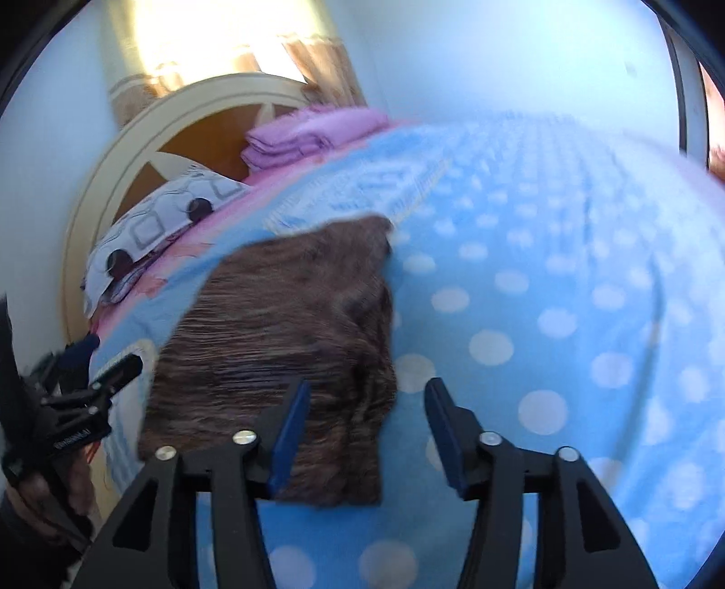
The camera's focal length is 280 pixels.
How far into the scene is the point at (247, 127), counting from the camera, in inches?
38 inches, roughly.

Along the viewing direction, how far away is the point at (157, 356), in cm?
Roughly 25 centimetres from the viewpoint.

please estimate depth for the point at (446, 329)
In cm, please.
17 centimetres, roughly.

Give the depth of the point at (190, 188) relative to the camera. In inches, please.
I'd estimate 24 inches.

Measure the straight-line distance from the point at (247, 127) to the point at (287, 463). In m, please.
Straight line: 1.33 metres.

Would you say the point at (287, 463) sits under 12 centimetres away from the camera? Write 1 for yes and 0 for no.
1

